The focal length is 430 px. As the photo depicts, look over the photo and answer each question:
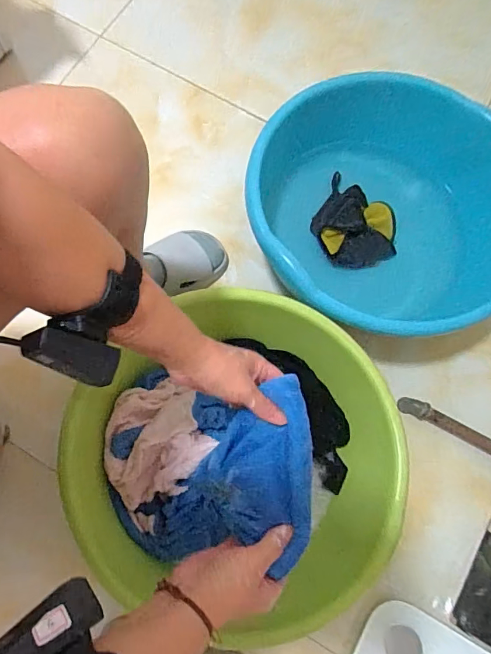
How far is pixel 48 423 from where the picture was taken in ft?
2.832

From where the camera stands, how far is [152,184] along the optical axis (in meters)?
0.873

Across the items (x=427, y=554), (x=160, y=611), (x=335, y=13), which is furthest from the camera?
(x=335, y=13)

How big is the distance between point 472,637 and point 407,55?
1111 millimetres

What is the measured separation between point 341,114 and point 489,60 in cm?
46.7

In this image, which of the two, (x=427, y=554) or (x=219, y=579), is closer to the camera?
(x=219, y=579)

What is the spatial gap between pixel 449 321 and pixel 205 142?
57.4 centimetres

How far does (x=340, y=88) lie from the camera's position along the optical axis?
781 millimetres

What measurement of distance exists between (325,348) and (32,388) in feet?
2.098

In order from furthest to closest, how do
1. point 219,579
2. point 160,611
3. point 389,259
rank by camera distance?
point 389,259
point 219,579
point 160,611

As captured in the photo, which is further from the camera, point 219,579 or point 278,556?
point 278,556

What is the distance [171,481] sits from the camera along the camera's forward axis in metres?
0.586

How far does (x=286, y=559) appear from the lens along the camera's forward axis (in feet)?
1.316

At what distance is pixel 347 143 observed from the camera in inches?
33.62

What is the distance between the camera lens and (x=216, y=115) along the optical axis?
928mm

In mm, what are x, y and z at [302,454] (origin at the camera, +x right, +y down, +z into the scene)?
(51, 125, 427)

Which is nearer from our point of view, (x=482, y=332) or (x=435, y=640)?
(x=435, y=640)

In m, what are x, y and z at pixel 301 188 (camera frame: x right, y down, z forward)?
(0.093, -0.252, 0.828)

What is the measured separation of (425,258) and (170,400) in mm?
515

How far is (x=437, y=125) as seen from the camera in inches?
31.72

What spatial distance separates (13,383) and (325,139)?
2.627 feet

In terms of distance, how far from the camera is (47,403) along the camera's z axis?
0.896m

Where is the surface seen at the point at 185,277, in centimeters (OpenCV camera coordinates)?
(-11.4, -8.5, 76.5)
